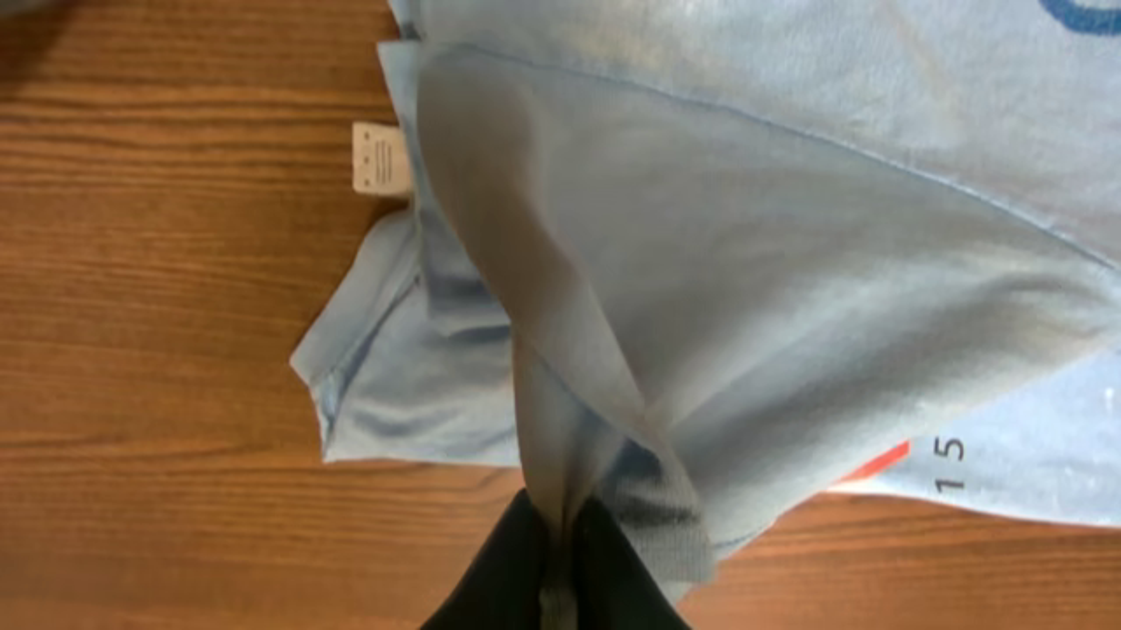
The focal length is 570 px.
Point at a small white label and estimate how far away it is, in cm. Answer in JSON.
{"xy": [382, 175], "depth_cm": 21.9}
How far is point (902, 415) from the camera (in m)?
0.23
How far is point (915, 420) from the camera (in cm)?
23.4
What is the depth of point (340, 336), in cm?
24.4
